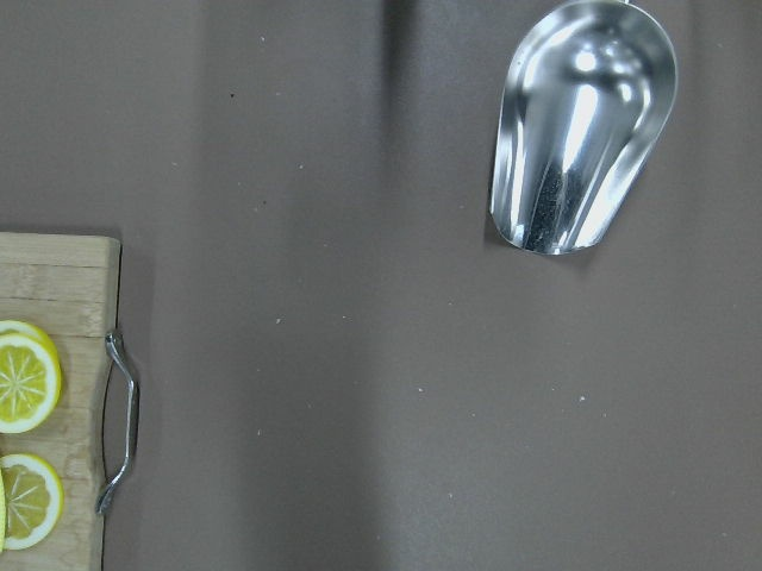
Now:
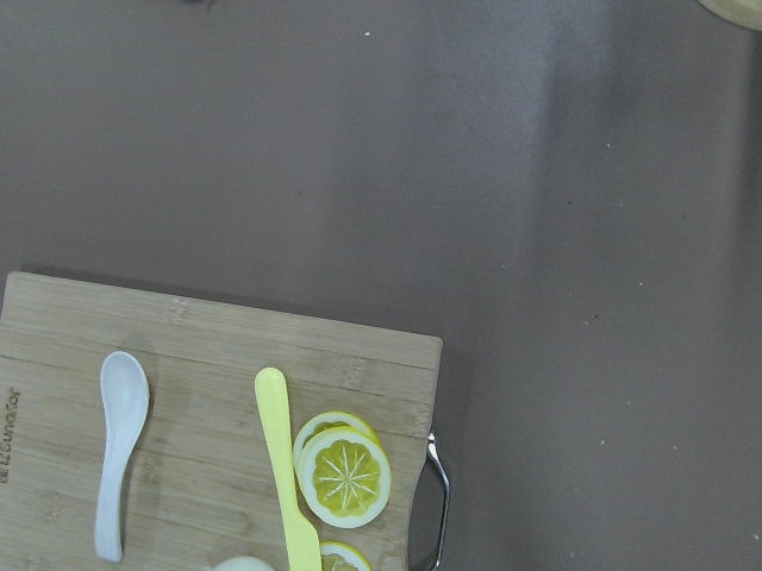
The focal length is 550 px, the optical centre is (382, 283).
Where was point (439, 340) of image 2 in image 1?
[111, 240]
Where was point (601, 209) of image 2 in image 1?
[261, 100]
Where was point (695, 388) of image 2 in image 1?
[357, 259]
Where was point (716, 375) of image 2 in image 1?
[373, 245]
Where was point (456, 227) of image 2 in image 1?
[127, 129]
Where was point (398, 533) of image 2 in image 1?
[81, 434]
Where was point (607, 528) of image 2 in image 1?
[289, 402]
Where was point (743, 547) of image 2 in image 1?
[410, 401]
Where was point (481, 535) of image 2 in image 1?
[173, 428]
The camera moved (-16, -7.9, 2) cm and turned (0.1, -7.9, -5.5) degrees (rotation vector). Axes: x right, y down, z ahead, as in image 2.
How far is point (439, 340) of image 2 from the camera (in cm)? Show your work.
In image 1: (111, 240)
Lens distortion: small
Without the rotation = (111, 240) rotated by (-0.1, 7.9, 5.5) degrees = (205, 222)
Disparity in x = 205 - 439 = -234 px
Pixels from centre = 205 - 382 = -177 px
Depth = (focal length · move right - pixels from centre · move ahead) / disparity = (550 · (-16) - (-177) · 2) / (-234) = (-8800 - (-354)) / (-234) = -8446 / (-234) = 36.1 cm
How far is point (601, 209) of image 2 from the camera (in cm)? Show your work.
In image 1: (261, 100)
Lens distortion: small
Without the rotation = (261, 100) rotated by (-0.1, 7.9, 5.5) degrees = (356, 97)
Disparity in x = 356 - 601 = -245 px
Pixels from centre = 356 - 382 = -26 px
Depth = (focal length · move right - pixels from centre · move ahead) / disparity = (550 · (-16) - (-26) · 2) / (-245) = (-8800 - (-52)) / (-245) = -8748 / (-245) = 35.7 cm
